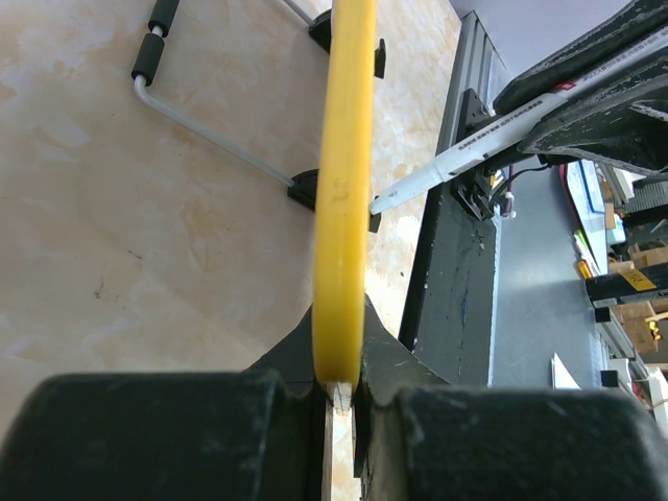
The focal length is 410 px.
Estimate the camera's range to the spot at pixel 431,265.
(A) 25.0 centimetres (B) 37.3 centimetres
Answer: (B)
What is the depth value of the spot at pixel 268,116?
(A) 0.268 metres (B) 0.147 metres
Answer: (A)
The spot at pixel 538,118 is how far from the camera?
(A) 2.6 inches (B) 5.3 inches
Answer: (B)
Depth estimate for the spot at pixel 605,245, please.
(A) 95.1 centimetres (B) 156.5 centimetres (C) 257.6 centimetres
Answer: (A)
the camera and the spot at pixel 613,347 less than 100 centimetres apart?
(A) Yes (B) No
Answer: (A)
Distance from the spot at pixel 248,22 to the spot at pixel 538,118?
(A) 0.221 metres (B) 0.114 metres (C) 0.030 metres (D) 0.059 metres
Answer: (A)
